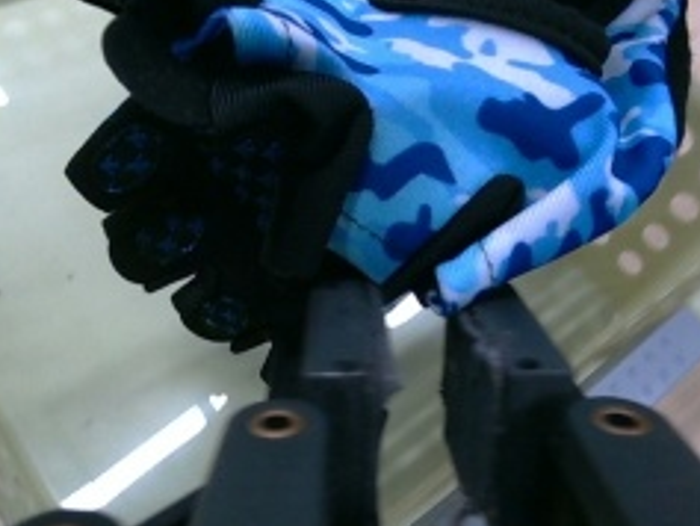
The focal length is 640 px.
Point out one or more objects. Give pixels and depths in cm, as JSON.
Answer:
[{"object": "camouflage glove", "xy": [471, 110], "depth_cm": 10.4}]

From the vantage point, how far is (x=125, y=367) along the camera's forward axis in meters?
0.197

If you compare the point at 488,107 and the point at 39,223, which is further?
the point at 39,223

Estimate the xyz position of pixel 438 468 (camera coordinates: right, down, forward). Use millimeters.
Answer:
(27, 63, 196)

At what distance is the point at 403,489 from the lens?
19.2cm

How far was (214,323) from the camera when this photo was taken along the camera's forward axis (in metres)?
0.123

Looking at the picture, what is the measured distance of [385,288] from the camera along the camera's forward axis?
0.314 feet

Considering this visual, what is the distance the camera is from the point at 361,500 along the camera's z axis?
7.1 cm

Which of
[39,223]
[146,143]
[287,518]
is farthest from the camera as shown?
[39,223]

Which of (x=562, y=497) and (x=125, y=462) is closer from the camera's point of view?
(x=562, y=497)

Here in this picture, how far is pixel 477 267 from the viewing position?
0.286 ft

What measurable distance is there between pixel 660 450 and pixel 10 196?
223 mm

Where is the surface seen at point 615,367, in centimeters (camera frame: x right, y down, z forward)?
(5.4, 2.1, 12.8)

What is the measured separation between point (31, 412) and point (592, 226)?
0.533 feet

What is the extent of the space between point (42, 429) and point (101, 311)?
0.040 meters

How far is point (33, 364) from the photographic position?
0.193m

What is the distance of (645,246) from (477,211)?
0.145 m

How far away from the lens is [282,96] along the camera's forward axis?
0.272ft
